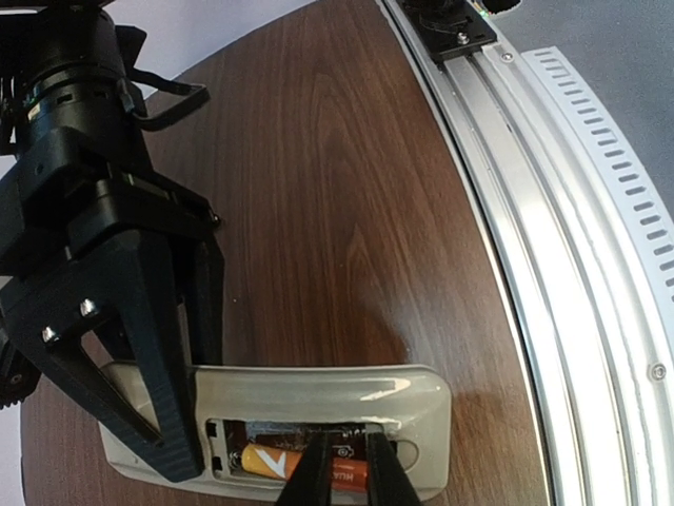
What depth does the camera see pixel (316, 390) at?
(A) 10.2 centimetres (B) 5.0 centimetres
A
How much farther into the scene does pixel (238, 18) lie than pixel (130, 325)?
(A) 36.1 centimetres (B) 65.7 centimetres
A
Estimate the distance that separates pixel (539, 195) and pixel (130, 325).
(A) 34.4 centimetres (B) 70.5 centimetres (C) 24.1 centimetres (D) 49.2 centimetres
C
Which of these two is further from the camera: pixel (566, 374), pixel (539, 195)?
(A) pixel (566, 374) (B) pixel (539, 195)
B
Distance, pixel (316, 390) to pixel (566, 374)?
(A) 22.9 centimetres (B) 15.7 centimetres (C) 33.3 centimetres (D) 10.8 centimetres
B
